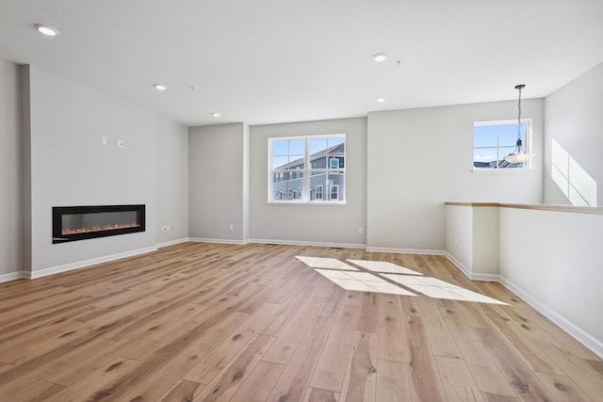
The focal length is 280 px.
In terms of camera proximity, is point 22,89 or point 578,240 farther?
point 22,89

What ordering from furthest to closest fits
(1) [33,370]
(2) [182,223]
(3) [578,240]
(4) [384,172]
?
(2) [182,223]
(4) [384,172]
(3) [578,240]
(1) [33,370]

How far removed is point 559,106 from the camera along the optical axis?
13.6 feet

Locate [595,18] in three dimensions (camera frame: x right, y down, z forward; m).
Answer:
(2.58, -1.60, 2.49)

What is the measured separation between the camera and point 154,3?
7.63 ft

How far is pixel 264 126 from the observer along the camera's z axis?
20.6 ft

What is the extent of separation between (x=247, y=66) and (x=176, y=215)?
12.7ft

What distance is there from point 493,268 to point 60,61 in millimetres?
5657

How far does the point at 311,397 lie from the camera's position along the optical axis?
1.35 metres

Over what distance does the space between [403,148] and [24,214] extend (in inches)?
221

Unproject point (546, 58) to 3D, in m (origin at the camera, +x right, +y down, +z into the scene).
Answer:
(2.79, -1.61, 3.23)

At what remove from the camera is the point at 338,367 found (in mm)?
1604

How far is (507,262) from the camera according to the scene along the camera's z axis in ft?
10.4

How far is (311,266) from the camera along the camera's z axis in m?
4.05

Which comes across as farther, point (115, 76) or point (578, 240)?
point (115, 76)

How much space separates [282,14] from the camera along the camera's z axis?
2.48 m

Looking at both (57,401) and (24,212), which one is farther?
(24,212)

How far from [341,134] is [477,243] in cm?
327

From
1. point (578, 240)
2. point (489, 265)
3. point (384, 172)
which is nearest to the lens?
point (578, 240)

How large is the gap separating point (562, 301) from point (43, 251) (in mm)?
5383

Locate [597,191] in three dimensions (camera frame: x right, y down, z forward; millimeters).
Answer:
(3583, -114, 3445)

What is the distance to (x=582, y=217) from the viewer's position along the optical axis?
6.48ft

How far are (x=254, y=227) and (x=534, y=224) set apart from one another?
4.89 metres
